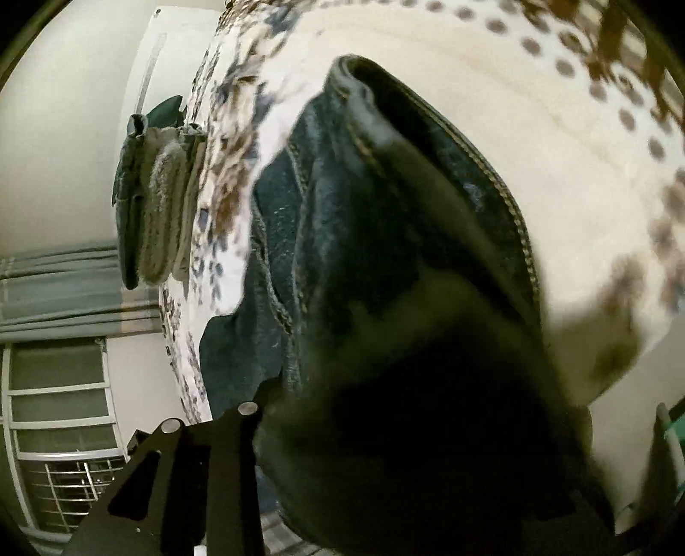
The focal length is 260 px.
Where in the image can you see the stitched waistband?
(492, 180)

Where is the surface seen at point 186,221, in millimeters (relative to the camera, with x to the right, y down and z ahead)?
(-335, -146, 498)

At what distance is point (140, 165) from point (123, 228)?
13.8cm

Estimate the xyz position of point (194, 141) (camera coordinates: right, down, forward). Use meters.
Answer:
(-0.303, -0.307, 0.429)

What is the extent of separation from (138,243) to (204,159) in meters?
0.23

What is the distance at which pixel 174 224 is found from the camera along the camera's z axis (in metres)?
0.48

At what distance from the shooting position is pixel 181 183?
0.44 meters

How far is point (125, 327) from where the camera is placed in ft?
5.38

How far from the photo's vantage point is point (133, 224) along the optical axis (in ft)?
1.38

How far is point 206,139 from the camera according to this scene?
1.406ft

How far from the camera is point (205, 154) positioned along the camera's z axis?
0.43 metres

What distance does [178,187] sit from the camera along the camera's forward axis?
0.44 metres

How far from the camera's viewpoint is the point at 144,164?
38.0 cm

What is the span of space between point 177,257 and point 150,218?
0.13 metres
